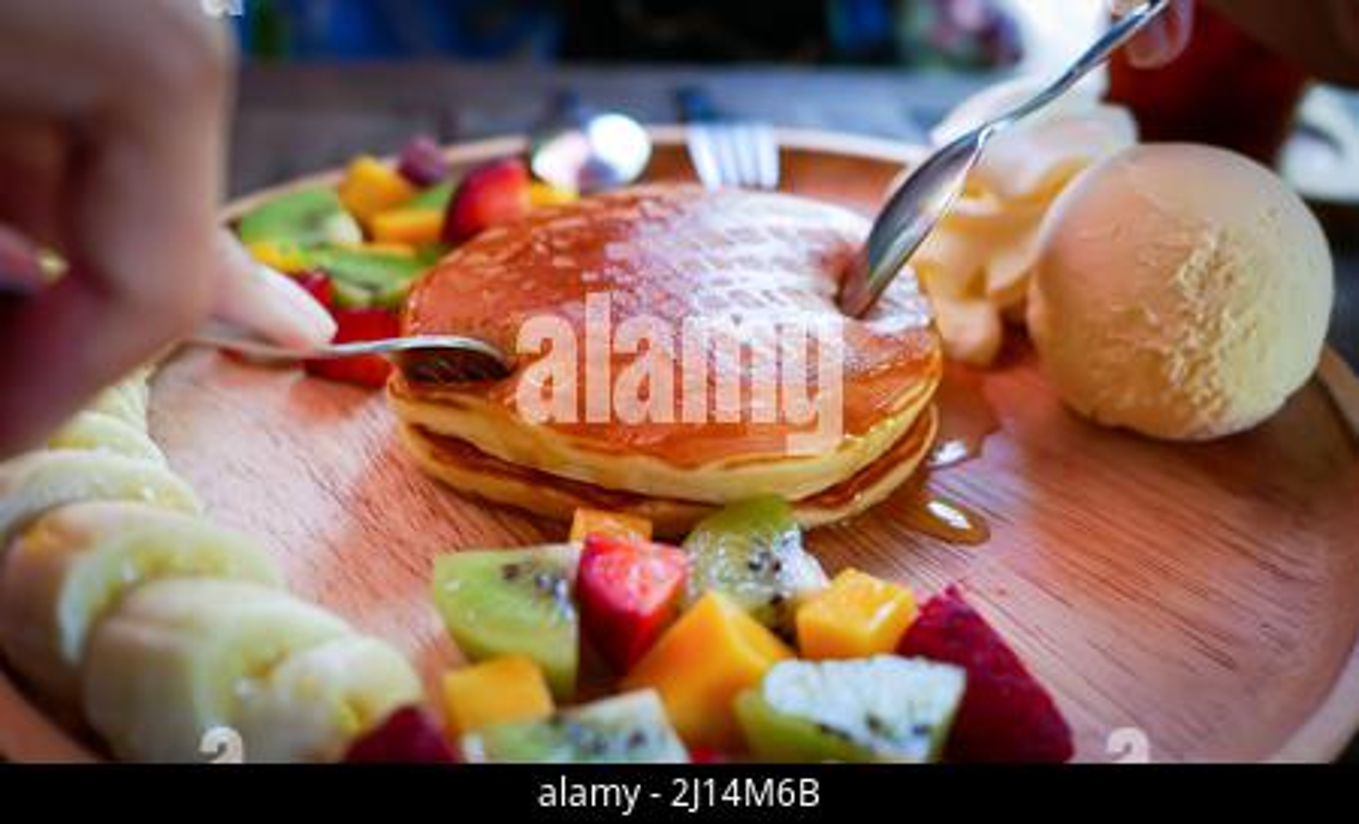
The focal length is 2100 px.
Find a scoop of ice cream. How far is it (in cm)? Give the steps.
Location: (1179, 294)
Endpoints: (1028, 315), (1330, 270)
Size in the image = sqrt((1330 - 1028)^2 + (315 - 270)^2) = 305 px
True size ≈ 6.3 cm
Depth = focal length * true size / size in the image = 2100 * 6.3 / 305 = 43.4 cm
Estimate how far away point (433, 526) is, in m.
0.42
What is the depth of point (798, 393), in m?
0.41
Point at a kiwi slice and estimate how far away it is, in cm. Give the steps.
Location: (584, 734)
Endpoints: (463, 747), (671, 728)
Size in the image = sqrt((671 - 463)^2 + (747 - 728)^2) = 209 px
True size ≈ 3.4 cm
Depth = focal length * true size / size in the image = 2100 * 3.4 / 209 = 34.2 cm
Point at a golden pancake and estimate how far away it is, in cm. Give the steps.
Location: (656, 511)
Endpoints: (415, 457), (904, 481)
Size in the image = sqrt((904 - 415)^2 + (481 - 457)^2) = 490 px
True size ≈ 9.8 cm
Depth = focal length * true size / size in the image = 2100 * 9.8 / 490 = 42.0 cm
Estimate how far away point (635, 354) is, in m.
0.42
